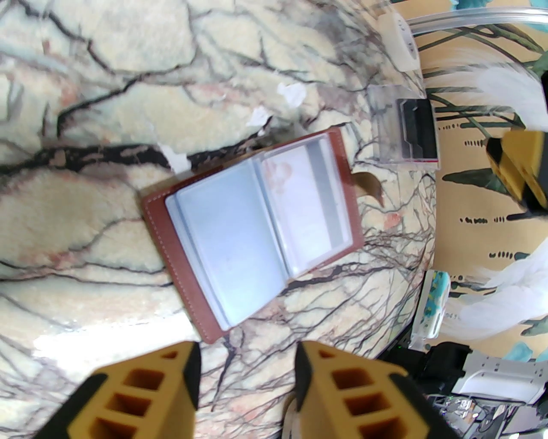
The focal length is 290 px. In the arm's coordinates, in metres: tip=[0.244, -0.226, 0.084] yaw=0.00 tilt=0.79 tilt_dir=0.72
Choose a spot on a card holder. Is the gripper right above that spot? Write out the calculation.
Card holder: at (252, 240)
Going straight down, the gripper lands at: (150, 292)
Offset right in the image ≈ 0.066 m
Offset up in the image ≈ 0.029 m
Image right, in the arm's axes = (cos(yaw), sin(yaw)) = (cos(0.00), sin(0.00)) = (1.000, 0.000)
Image up, in the arm's axes = (-sin(yaw), cos(yaw)) = (0.000, 1.000)
Move = offset right * image right + offset up * image up = 0.066 * (1.000, 0.000) + 0.029 * (0.000, 1.000) = (0.066, 0.029) m
New position = tip + move = (0.244, -0.226) + (0.066, 0.029) = (0.310, -0.197) m
Distance to move = sqrt(0.066^2 + 0.029^2) = 0.072 m
Lined up (within 0.02 m)? 0.072 >= 0.02, so no
